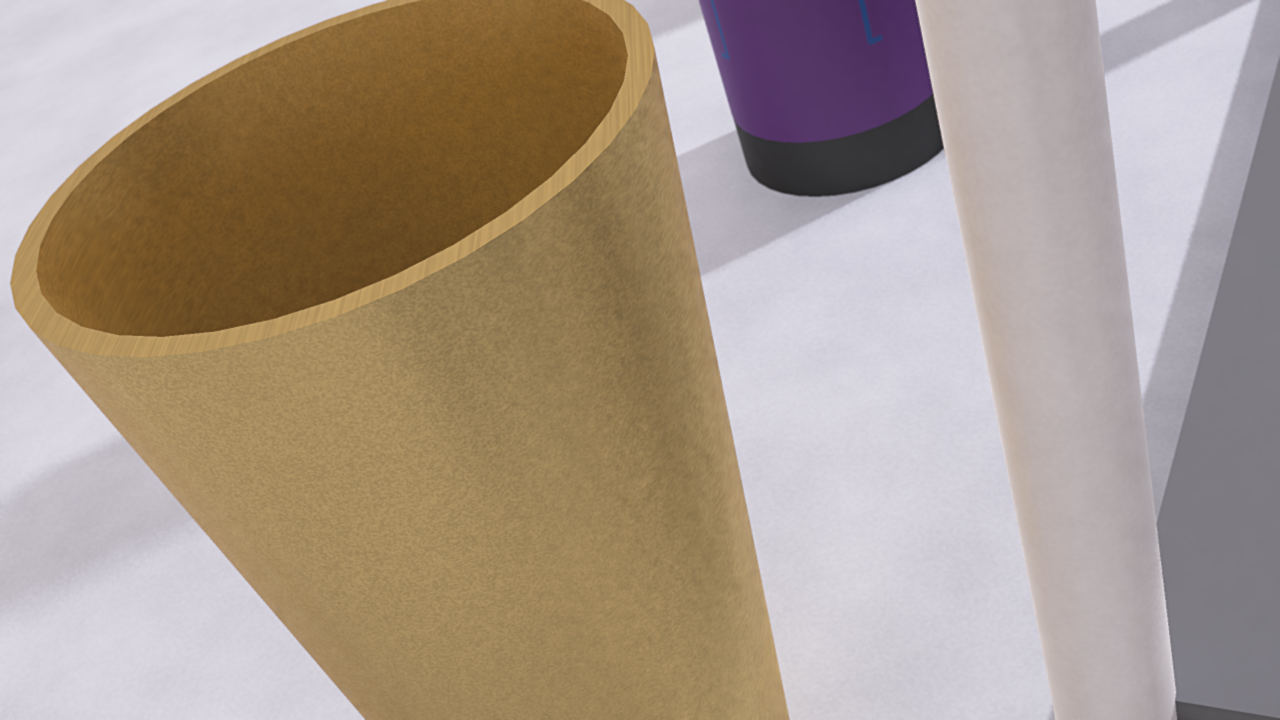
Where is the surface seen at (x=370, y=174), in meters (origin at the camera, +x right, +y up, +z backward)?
(-0.037, 0.026, -0.201)

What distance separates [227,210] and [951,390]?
141 mm

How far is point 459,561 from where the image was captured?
155 millimetres

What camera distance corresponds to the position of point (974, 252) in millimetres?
149

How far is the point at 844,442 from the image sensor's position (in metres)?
0.27

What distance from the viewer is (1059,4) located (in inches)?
5.06

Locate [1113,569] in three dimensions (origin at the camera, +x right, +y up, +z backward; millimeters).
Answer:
(55, -24, -170)

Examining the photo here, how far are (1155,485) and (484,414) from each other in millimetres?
139

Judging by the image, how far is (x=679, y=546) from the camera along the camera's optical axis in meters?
0.17

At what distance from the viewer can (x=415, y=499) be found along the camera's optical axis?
5.84 inches

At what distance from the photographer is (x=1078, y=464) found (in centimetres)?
16.0

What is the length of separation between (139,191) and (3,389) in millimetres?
226

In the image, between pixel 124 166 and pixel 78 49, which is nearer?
pixel 124 166

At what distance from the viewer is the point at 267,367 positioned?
135mm

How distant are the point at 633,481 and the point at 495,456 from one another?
2.0 centimetres

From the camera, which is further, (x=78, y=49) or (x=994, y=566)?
(x=78, y=49)

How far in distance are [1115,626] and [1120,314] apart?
1.77 inches

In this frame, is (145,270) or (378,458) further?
(145,270)

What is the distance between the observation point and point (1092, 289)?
0.481 ft

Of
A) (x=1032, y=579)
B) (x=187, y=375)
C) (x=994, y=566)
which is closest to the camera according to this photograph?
(x=187, y=375)

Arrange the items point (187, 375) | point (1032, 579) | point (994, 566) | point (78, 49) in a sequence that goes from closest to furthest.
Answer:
point (187, 375), point (1032, 579), point (994, 566), point (78, 49)

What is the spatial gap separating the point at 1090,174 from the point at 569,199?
0.05 metres

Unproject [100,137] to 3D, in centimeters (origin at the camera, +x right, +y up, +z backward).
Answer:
(-18.6, 7.7, -50.3)
